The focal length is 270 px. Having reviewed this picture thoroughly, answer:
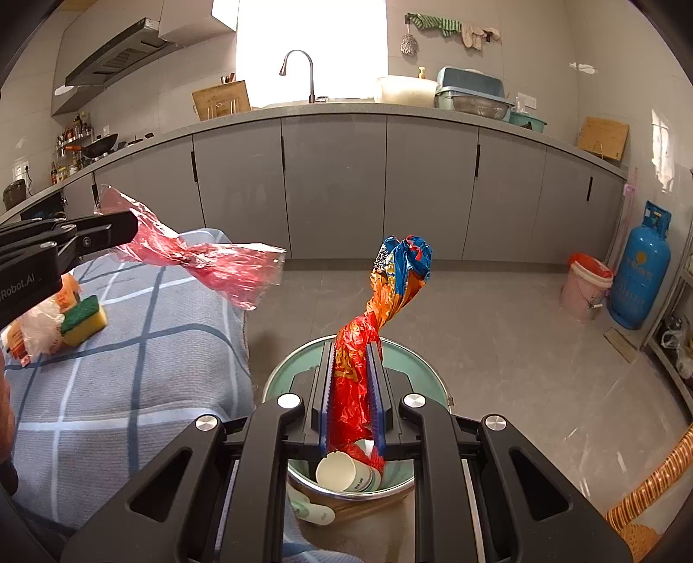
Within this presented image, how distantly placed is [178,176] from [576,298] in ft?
6.428

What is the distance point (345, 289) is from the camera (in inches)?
46.36

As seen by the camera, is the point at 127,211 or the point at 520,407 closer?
the point at 127,211

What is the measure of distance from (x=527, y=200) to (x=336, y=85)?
48.33 inches

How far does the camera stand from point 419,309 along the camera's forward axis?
1061mm

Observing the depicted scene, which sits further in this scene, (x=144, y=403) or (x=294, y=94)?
(x=294, y=94)

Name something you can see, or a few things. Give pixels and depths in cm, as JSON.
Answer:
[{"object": "orange wrapper", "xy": [390, 295], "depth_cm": 16.2}, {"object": "bin", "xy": [415, 359], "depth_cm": 33.3}]

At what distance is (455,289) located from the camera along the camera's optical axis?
45.95 inches

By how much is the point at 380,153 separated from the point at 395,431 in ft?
3.579

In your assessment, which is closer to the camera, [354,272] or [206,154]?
[206,154]

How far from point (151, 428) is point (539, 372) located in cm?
103.9

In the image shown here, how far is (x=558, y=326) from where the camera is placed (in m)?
0.914

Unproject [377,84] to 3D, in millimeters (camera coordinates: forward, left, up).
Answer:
(903, -131, 852)

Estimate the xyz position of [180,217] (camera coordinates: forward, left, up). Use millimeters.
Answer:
(1119, 828, 337)

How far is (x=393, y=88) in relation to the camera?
859 millimetres

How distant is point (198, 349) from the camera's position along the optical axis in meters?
0.209

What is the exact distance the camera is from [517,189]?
1029mm

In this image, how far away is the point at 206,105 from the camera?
3.835 ft
